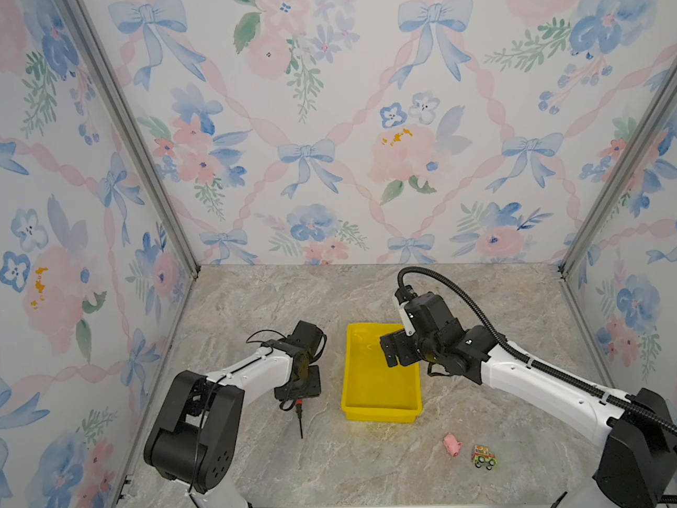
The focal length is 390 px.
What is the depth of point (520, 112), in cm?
89.7
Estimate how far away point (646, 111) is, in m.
0.875
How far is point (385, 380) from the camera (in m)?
0.944
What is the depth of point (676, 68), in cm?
79.7
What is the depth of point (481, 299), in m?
1.147
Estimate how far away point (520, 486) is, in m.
0.827
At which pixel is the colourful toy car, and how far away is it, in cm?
(481, 456), 84.0 cm
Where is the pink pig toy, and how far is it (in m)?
(450, 442), 0.860 m
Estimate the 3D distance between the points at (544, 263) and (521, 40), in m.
0.659
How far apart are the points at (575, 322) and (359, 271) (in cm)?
64.1
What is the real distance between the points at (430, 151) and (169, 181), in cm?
67.9
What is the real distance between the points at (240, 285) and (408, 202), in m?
0.551
